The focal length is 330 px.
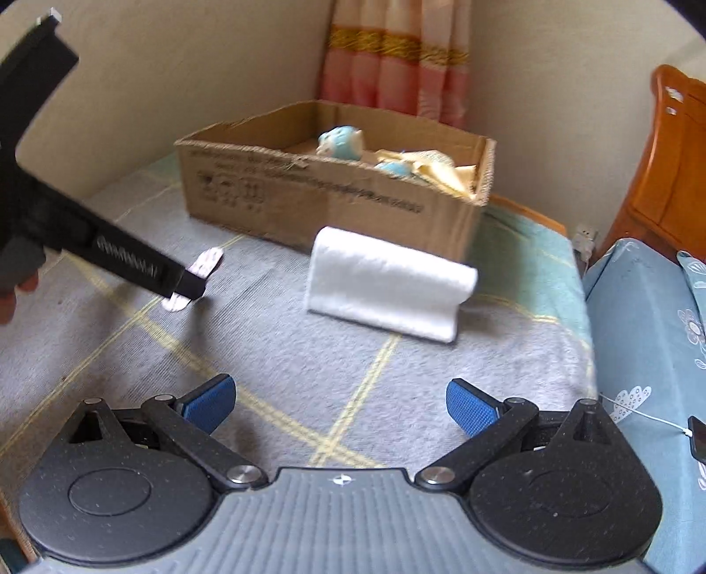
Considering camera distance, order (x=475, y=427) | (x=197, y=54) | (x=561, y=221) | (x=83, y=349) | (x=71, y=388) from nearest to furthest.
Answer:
(x=475, y=427) → (x=71, y=388) → (x=83, y=349) → (x=197, y=54) → (x=561, y=221)

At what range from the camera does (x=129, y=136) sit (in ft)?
1.111

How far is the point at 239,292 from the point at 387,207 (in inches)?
4.41

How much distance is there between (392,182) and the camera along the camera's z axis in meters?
0.186

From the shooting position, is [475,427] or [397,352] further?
[397,352]

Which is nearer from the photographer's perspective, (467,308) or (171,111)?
(467,308)

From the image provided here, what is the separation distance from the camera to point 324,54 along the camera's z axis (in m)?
0.627

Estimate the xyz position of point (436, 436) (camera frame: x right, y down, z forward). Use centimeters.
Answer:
(4.7, 6.8, 15.2)

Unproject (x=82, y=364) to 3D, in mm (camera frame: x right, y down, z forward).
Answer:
(-166, 38, 157)

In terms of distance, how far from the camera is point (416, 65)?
57.7 cm

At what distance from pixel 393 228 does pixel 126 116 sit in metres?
0.401

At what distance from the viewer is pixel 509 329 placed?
0.207 m

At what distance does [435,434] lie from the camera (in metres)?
0.154

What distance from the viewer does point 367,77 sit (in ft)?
2.029

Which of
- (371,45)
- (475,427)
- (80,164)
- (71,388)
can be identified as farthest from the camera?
(371,45)

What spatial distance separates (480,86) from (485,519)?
1.132 metres

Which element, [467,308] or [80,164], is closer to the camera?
[467,308]

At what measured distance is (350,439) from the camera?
0.151 metres

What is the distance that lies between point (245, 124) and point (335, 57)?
0.508m

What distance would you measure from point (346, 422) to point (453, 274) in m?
0.100

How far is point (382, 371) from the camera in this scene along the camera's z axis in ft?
0.595

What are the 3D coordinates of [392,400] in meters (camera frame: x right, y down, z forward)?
(0.026, 0.051, 0.168)

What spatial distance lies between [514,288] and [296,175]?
189mm
